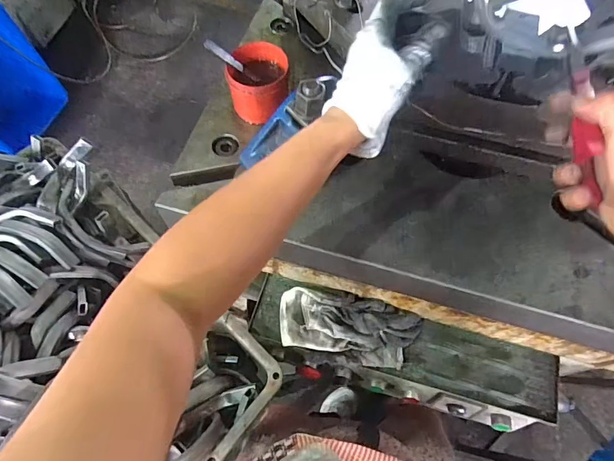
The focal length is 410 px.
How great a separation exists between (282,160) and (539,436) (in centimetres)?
131.2

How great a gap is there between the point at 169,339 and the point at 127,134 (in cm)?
161.4

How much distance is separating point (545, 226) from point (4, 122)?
5.633ft

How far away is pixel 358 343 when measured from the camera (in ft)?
1.847

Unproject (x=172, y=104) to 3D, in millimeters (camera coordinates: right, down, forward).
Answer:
(-574, -536, 1738)

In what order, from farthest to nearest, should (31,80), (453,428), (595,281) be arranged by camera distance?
1. (31,80)
2. (453,428)
3. (595,281)

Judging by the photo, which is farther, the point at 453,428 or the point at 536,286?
the point at 453,428

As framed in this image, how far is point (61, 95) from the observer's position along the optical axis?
158.2 cm

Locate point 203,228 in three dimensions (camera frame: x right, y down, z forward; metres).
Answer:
(-0.071, -0.001, 0.278)

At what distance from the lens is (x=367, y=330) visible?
21.55 inches

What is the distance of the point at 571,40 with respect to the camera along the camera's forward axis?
0.362m

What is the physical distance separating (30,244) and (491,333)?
0.636 meters

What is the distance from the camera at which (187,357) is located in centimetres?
26.6

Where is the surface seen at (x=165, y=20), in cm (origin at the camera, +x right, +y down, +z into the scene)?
(-63.9, -94.9, 183.8)

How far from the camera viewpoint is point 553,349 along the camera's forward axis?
1.753 ft

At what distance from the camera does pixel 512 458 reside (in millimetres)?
1040

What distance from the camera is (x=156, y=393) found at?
227 millimetres

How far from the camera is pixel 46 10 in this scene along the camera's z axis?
169.7 cm

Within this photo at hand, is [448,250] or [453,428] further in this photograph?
[453,428]

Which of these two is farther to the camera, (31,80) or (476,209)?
(31,80)

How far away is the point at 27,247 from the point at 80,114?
1.275m

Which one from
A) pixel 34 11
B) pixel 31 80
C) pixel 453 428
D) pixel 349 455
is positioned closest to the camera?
pixel 349 455

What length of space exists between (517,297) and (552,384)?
188 mm
